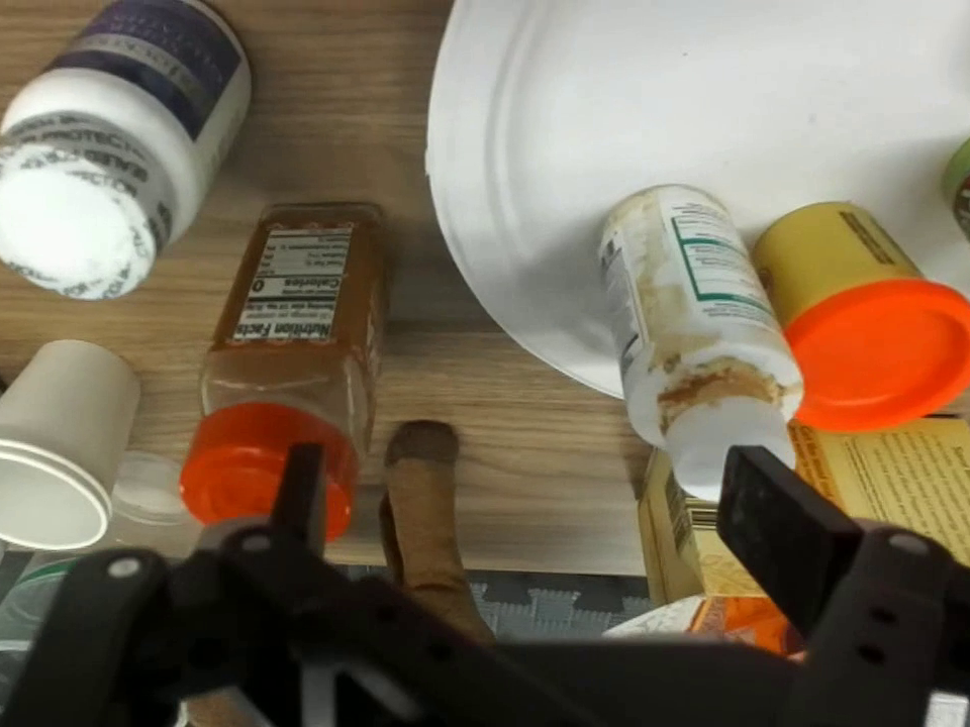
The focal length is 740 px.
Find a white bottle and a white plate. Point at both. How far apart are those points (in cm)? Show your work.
White bottle: pixel (712, 387), depth ≈ 17.6 cm
White plate: pixel (789, 104), depth ≈ 20.7 cm
Offset across the image ≈ 8.6 cm
Depth offset = 20.7 - 17.6 = 3.1 cm
Straight-line distance = √(offset across the image² + depth offset²) = √(8.6² + 3.1²) = 9.1 cm
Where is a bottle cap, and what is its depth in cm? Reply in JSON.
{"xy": [71, 190], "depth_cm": 15.1}
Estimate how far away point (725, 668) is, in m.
0.09
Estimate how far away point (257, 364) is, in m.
0.19
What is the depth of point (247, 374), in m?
0.19
